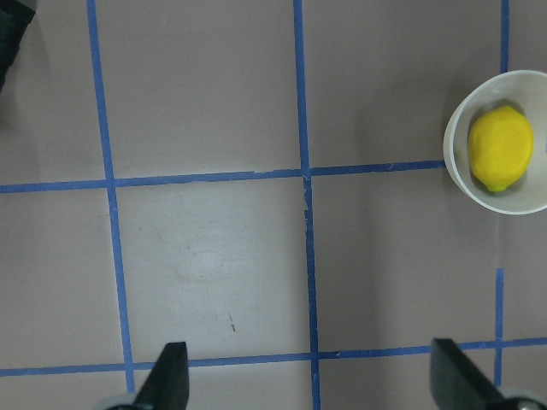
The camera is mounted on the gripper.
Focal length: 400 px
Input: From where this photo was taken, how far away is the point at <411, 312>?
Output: 0.512 metres
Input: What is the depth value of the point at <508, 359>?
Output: 0.521 metres
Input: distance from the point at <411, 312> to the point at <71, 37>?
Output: 0.537 metres
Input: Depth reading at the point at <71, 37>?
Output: 0.465 metres
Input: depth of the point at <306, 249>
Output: 0.500 metres
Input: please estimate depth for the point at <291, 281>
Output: 0.505 metres
